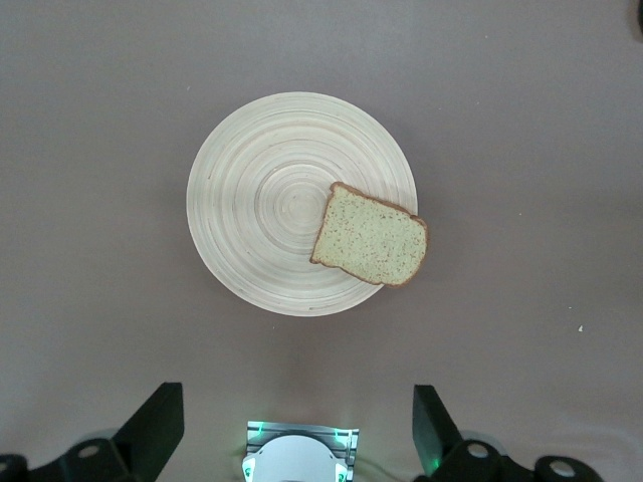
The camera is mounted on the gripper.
How far apart are the fingertips and the bread?
Options: 223 mm | 358 mm
358 mm
The plate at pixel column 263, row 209 sits on which side of the fingers, left or right?
Options: right | left
left
Would you say the end effector should go up or down, in its camera view, to point directly at the plate?
Options: up | down
up
distance camera the plate
Options: 531 mm | 252 mm | 1120 mm | 2362 mm
531 mm
